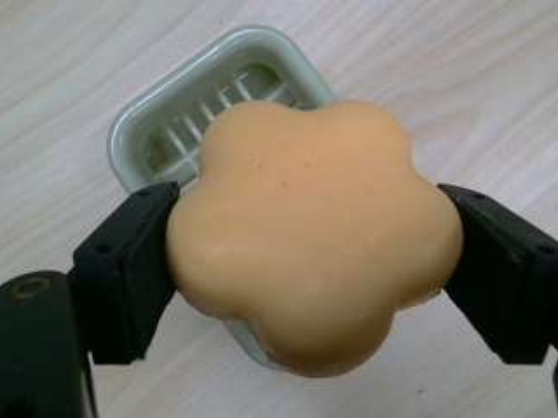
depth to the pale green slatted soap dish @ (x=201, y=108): 0.158 meters
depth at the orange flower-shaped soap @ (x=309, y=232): 0.070 meters
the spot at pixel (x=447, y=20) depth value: 0.175 meters
